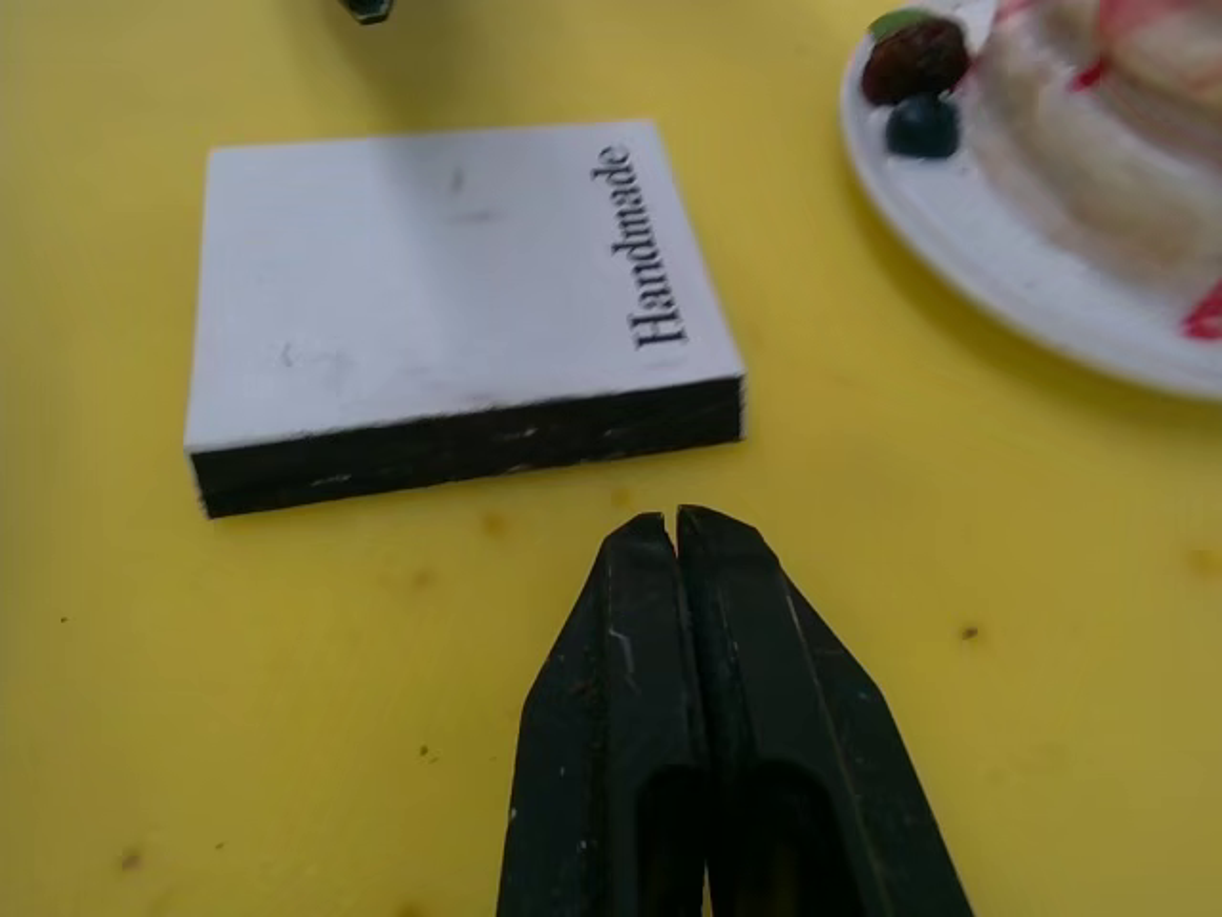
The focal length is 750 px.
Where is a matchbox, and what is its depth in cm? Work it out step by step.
Position in the image: (461, 287)
Endpoints: (196, 337), (700, 263)
Apparent size = √((700 − 196)² + (337 − 263)²) = 509 px
Actual size ≈ 8.4 cm
Distance from the camera = focal length × actual size / apparent size = 750 × 8.4 / 509 = 12.4 cm
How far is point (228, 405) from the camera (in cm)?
11.1
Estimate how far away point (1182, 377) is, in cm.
12.0
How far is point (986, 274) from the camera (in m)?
0.132
